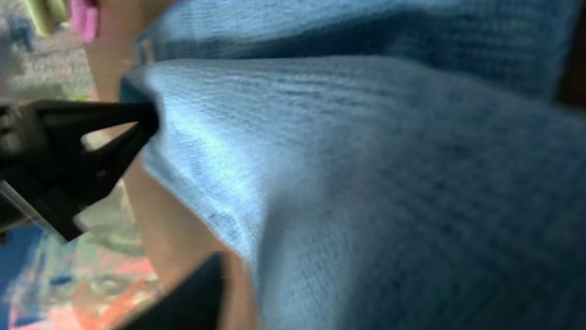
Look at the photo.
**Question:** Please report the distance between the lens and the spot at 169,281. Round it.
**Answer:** 0.59 meters

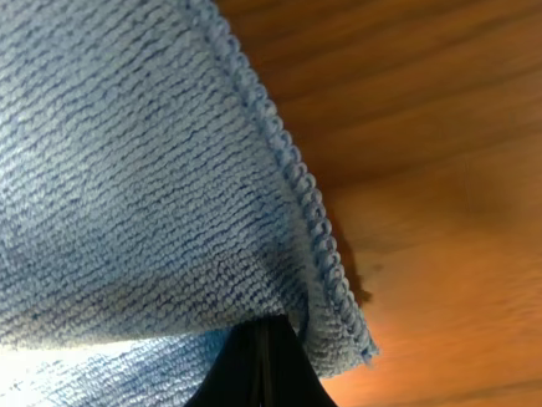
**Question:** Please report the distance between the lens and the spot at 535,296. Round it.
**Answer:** 0.09 meters

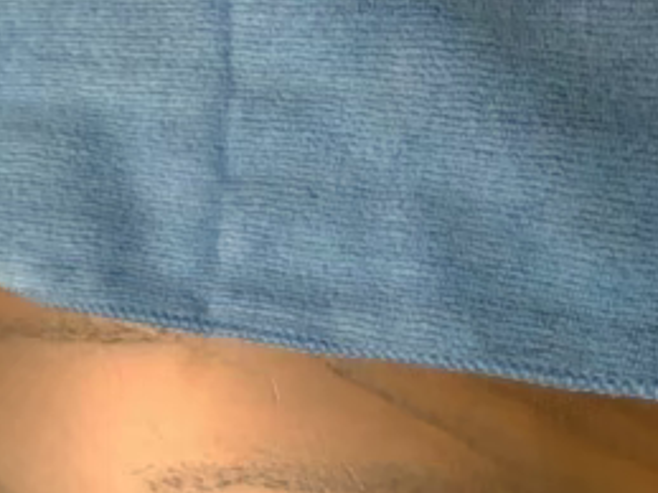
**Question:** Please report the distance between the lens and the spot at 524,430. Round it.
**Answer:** 0.21 meters

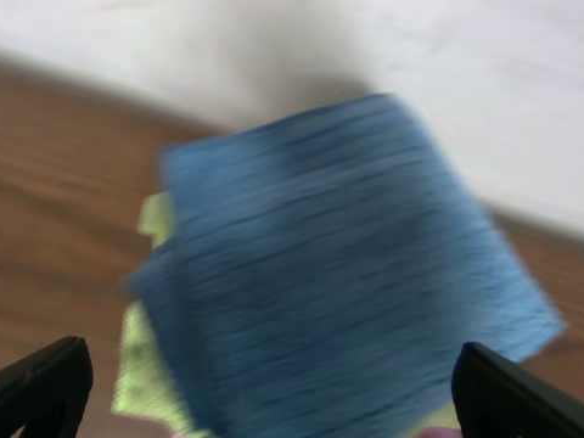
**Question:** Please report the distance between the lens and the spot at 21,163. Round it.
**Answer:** 0.25 meters

